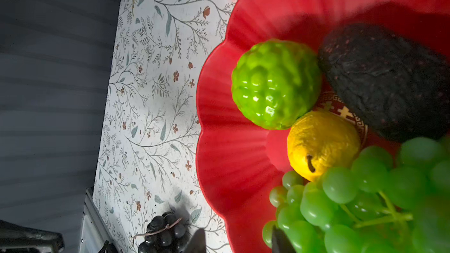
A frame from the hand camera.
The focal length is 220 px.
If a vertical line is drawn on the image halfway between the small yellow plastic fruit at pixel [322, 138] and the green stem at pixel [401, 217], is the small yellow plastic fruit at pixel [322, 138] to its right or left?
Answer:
left
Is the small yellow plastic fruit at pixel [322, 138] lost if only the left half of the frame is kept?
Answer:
yes
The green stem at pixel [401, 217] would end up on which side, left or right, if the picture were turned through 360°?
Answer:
right
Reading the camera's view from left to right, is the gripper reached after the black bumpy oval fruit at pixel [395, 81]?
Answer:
no
